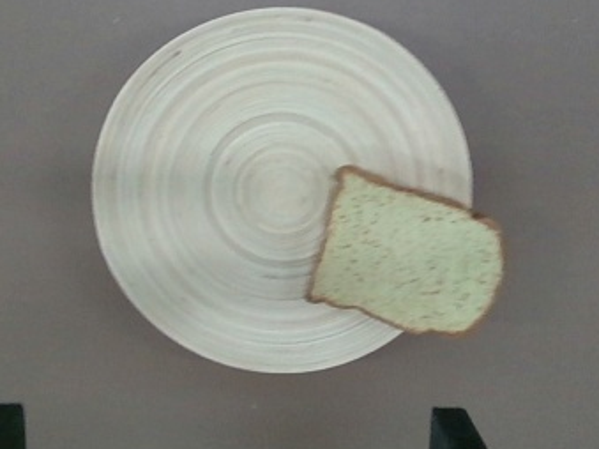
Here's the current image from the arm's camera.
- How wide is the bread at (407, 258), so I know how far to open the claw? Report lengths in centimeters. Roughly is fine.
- It's about 14 centimeters across.
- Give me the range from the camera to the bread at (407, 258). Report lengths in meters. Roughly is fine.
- Approximately 0.54 meters.
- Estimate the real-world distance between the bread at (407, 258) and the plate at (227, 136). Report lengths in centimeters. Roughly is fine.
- ~17 centimeters
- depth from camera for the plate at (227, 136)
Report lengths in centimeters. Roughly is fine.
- 56 centimeters, roughly.
